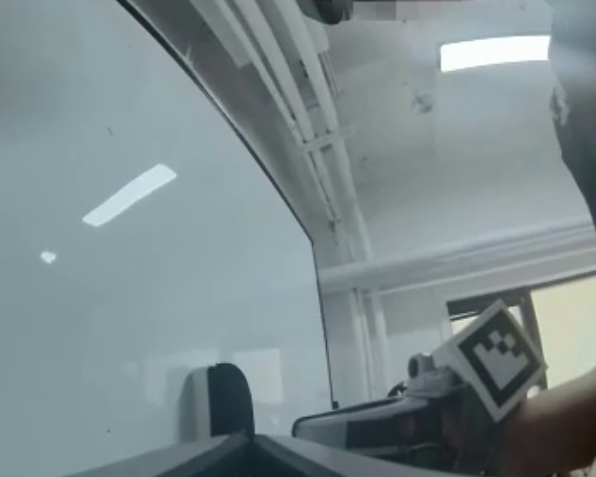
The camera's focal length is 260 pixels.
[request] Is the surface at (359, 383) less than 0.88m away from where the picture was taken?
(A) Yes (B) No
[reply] B
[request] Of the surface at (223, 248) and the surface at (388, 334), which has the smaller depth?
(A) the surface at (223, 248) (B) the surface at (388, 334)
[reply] A
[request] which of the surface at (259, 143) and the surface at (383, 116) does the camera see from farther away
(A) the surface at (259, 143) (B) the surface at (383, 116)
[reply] B
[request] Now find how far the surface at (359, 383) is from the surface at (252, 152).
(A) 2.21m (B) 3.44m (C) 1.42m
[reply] A
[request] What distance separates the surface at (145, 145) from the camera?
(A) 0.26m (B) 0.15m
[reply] A
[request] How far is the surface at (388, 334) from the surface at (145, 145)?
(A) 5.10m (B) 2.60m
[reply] B
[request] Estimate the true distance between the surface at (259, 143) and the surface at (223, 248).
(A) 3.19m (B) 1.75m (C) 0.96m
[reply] B
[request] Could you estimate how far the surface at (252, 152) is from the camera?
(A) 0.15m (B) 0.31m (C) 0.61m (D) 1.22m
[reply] C
